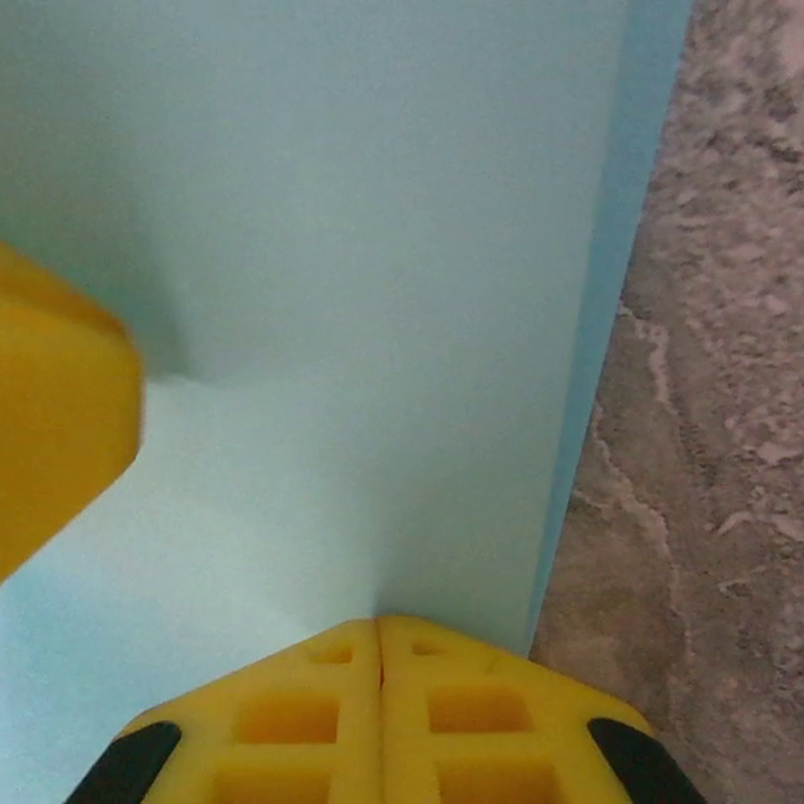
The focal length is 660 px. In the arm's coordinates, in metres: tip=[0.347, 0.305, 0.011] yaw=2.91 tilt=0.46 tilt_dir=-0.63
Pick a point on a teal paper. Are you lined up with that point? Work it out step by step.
Teal paper: at (330, 205)
Going straight down, the gripper lands at: (387, 648)
Error right in the image: about -0.006 m
Error up in the image: about 0.061 m
Image right, in the arm's axes = (cos(yaw), sin(yaw)) = (cos(2.91), sin(2.91)) = (-0.973, 0.230)
Image up, in the arm's axes = (-sin(yaw), cos(yaw)) = (-0.230, -0.973)
Move = error right * image right + error up * image up = -0.006 * (-0.973, 0.230) + 0.061 * (-0.230, -0.973) = (-0.008, -0.061) m
Goal = tip + move = (0.347, 0.305) + (-0.008, -0.061) = (0.339, 0.244) m
Length of the move = sqrt((-0.008)^2 + (-0.061)^2) = 0.062 m
Lined up (within 0.02 m)? 0.062 >= 0.02, so no
